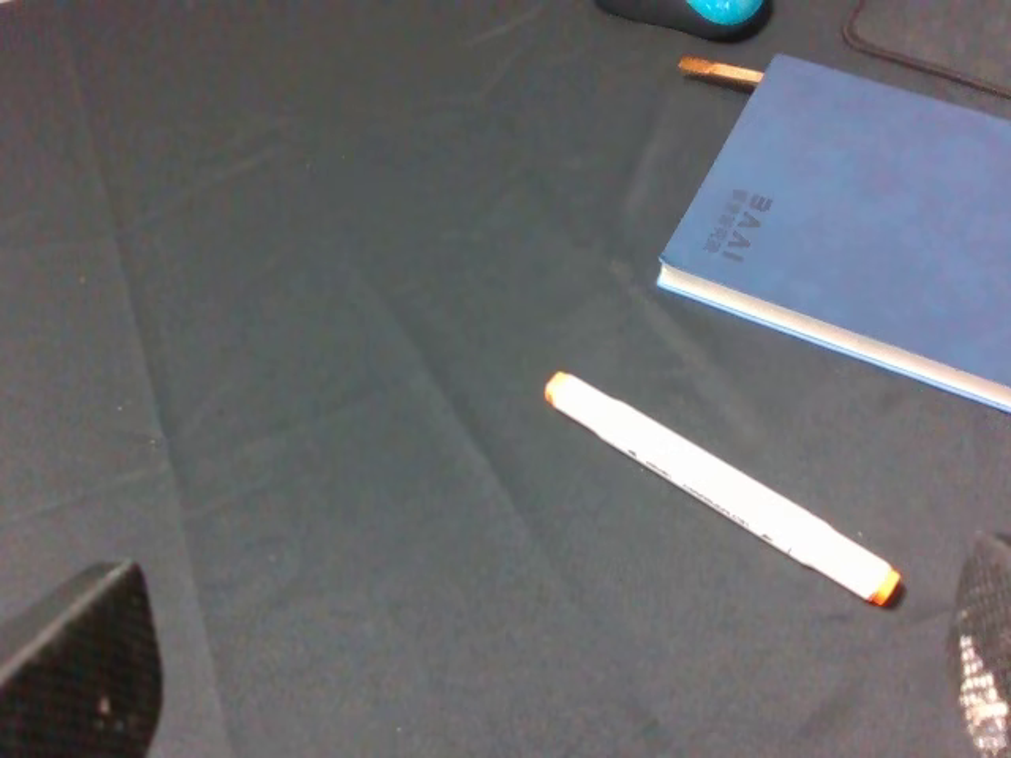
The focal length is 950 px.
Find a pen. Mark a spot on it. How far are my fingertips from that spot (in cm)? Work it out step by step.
Where the fingertips would meet: pixel (540, 616), depth ≈ 12.4 cm
Pen: pixel (719, 491), depth ≈ 38.0 cm
Ahead = object depth − fingertip depth = 38.0 − 12.4 = 25.6 cm
Right of the fingertips ≈ 7.8 cm
Down from the fingertips ≈ 1.3 cm
Straight-line distance = √(ahead² + right² + down²) = √(25.6² + 7.8² + 1.3²) = 26.8 cm
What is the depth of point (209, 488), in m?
0.401
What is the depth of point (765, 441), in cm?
39.9
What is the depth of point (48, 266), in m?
0.478
